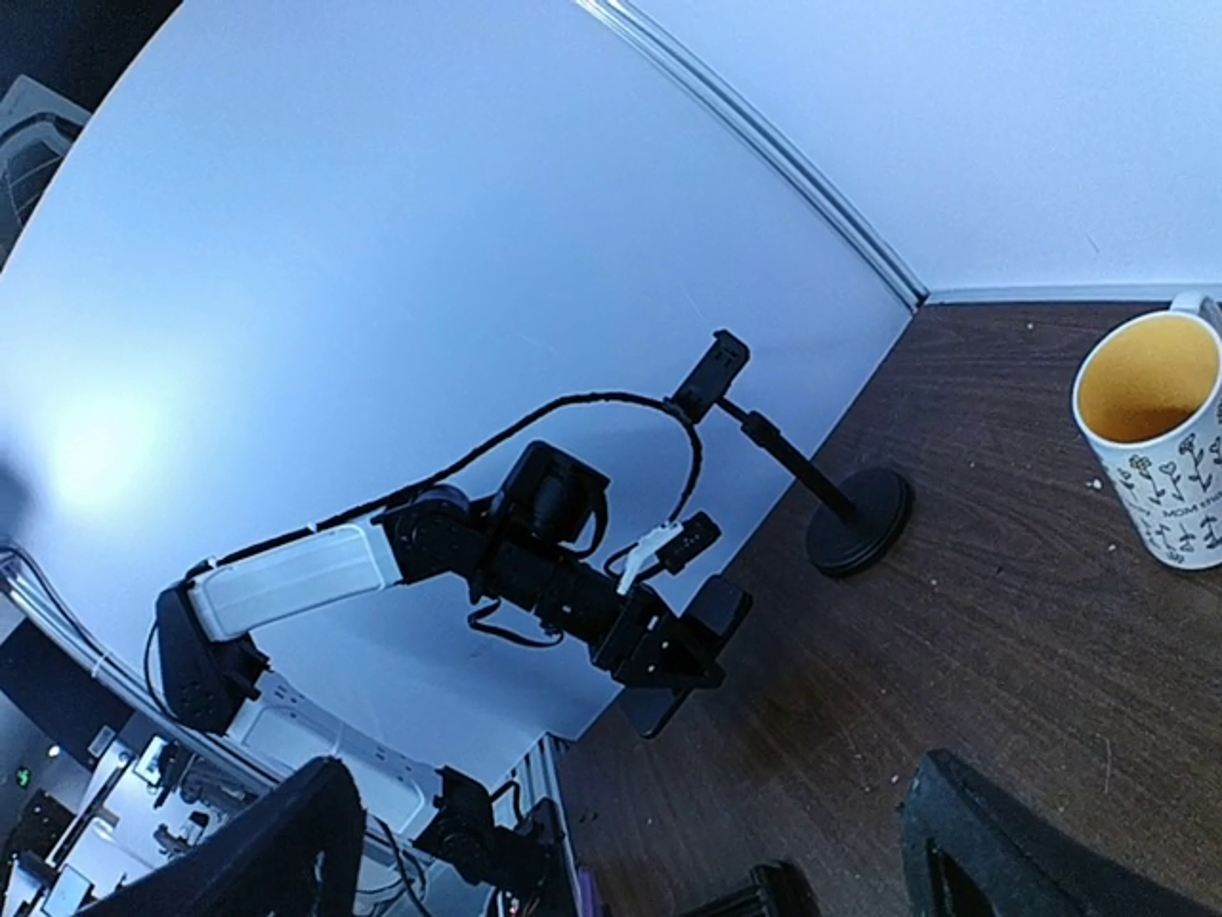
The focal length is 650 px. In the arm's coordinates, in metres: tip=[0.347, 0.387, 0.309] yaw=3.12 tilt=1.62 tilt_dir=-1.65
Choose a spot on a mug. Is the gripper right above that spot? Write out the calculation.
Mug: at (1148, 386)
Where the gripper would land: below the image
Error right in the image ≈ 0.211 m
Error up in the image ≈ 0.199 m
Image right, in the arm's axes = (cos(yaw), sin(yaw)) = (cos(3.12), sin(3.12)) = (-1.000, 0.022)
Image up, in the arm's axes = (-sin(yaw), cos(yaw)) = (-0.022, -1.000)
Move = error right * image right + error up * image up = 0.211 * (-1.000, 0.022) + 0.199 * (-0.022, -1.000) = (-0.215, -0.194) m
New position = tip + move = (0.347, 0.387) + (-0.215, -0.194) = (0.132, 0.193) m
Distance to move = sqrt((-0.215)^2 + (-0.194)^2) = 0.290 m
Lined up (within 0.02 m)? 0.290 >= 0.02, so no
